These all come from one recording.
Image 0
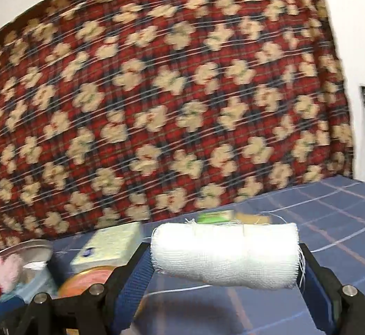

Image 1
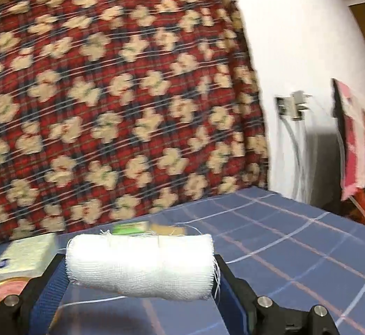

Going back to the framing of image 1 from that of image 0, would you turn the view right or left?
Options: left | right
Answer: right
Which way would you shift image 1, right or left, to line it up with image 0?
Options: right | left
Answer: right
